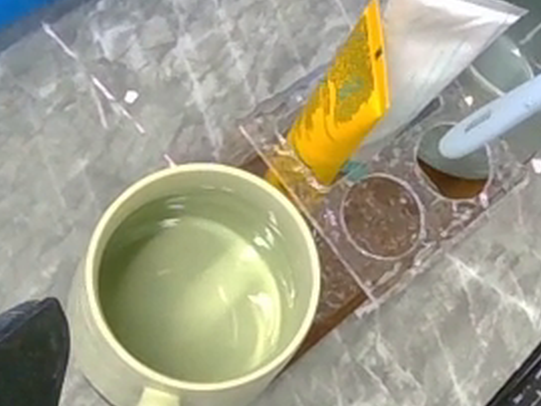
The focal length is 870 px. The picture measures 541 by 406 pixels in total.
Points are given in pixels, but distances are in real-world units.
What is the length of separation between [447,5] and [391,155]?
0.08m

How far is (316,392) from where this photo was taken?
0.45 meters

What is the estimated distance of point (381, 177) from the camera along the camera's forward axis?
37.7 centimetres

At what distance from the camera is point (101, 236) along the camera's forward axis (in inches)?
13.29

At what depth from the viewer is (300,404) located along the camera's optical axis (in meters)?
0.45

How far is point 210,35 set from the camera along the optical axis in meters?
0.50

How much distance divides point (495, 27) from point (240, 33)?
208mm

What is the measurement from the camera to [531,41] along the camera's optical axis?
475 mm

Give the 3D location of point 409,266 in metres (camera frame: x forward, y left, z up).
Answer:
(0.368, -0.060, -0.027)

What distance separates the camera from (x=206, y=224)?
15.84 inches

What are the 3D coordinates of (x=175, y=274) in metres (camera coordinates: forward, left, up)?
(0.419, 0.044, -0.034)

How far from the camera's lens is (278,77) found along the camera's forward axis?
503mm

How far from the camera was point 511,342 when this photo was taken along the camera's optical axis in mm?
482

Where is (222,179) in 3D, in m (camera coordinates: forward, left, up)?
(0.360, 0.019, 0.009)

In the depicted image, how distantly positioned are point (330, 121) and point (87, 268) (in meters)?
0.11

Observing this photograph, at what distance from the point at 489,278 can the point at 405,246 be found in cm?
14.2
